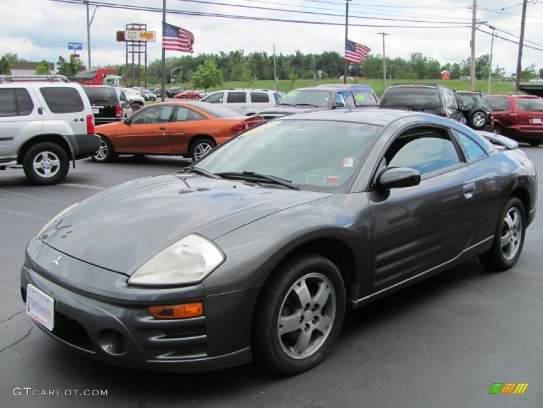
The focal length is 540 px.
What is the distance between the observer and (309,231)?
296 centimetres

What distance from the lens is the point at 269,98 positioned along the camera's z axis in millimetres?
21359

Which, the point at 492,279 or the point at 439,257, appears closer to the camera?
the point at 439,257

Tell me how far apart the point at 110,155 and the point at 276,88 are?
62.8 metres

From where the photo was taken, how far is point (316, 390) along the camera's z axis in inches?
113

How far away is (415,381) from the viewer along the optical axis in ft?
9.81

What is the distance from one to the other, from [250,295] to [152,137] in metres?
9.68

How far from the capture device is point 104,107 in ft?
65.0

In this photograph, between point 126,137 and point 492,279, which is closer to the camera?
point 492,279

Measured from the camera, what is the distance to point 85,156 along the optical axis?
1013 cm

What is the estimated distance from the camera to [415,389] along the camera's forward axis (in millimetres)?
2908

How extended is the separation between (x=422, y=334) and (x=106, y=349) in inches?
81.2

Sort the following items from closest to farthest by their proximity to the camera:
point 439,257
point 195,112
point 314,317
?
point 314,317
point 439,257
point 195,112

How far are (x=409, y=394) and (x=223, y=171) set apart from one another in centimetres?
197

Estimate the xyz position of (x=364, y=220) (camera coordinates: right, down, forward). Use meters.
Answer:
(0.57, 0.10, 3.32)

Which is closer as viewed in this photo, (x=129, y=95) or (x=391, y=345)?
(x=391, y=345)

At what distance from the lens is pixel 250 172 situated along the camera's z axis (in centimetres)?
379

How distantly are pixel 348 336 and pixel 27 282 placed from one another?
1989mm

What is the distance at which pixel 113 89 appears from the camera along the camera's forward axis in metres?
20.5

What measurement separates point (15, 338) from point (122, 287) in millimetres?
1352

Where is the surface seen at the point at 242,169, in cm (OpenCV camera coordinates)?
(-21, -25, 389)

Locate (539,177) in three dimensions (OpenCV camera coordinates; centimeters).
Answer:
(544, -54, 1100)

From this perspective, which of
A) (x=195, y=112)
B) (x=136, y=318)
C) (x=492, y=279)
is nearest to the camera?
(x=136, y=318)
